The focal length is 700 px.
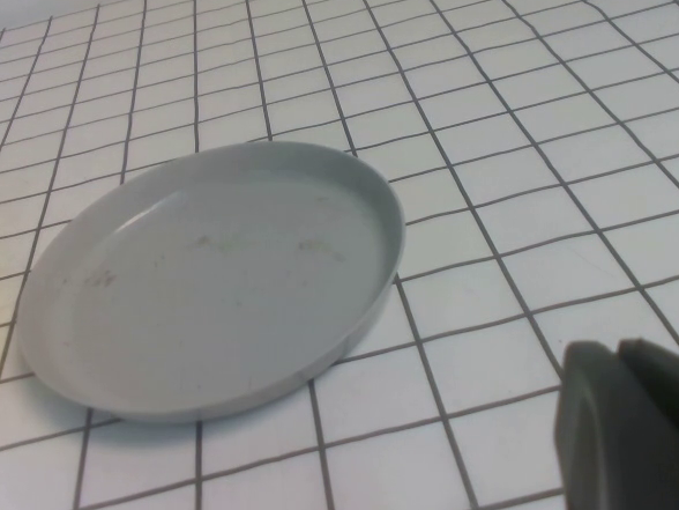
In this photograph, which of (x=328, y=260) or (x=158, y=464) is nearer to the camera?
(x=158, y=464)

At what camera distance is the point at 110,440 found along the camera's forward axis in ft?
0.970

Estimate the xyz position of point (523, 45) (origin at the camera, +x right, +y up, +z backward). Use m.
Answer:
(0.126, 0.142, -0.481)

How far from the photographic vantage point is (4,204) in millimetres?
454

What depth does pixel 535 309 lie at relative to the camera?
0.998 feet

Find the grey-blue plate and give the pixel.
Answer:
(214, 274)

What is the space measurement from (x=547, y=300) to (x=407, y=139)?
0.511 ft

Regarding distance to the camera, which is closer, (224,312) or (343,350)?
(343,350)

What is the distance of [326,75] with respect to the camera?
0.504m

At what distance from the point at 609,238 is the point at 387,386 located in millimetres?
129

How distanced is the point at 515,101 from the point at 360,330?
207mm

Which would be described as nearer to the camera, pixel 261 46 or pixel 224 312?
pixel 224 312

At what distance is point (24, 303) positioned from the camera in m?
0.346

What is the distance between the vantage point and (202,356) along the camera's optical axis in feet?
1.042

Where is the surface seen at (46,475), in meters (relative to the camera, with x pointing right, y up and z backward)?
(-0.119, -0.090, -0.288)

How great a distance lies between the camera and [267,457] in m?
0.274

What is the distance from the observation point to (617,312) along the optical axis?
0.294 m

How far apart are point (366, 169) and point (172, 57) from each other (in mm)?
274
